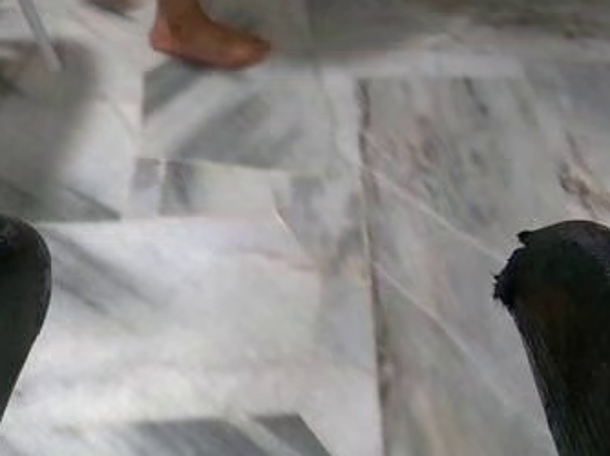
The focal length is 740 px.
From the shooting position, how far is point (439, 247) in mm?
1064

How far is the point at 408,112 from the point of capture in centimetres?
124.4

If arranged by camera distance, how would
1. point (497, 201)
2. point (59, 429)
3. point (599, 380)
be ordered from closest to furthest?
point (599, 380) < point (59, 429) < point (497, 201)

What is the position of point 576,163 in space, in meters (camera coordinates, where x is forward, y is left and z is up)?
(1.203, -0.416, 0.101)

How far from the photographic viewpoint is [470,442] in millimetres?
889

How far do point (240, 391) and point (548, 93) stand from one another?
30.24 inches

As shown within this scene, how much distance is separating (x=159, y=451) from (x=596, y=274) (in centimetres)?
81.7

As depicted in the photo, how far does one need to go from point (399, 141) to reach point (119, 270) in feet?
1.61

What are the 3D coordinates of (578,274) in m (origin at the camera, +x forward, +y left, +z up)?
(0.089, -0.031, -0.005)

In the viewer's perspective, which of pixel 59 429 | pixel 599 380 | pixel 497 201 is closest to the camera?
pixel 599 380

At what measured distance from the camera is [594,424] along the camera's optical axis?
0.09 m

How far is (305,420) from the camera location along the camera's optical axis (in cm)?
88.1

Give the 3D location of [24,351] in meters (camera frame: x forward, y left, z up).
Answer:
(0.096, 0.038, -0.017)

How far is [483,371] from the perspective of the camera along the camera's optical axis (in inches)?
37.35

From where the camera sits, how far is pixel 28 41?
1.28 metres

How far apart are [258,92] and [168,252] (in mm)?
366

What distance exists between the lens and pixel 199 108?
120.7 centimetres

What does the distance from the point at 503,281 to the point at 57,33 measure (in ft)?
4.39

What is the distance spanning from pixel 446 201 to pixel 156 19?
593 mm

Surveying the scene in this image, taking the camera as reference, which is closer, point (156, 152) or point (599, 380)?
point (599, 380)

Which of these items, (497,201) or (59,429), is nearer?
(59,429)

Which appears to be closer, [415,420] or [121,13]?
[415,420]

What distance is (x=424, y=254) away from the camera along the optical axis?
105.4 cm
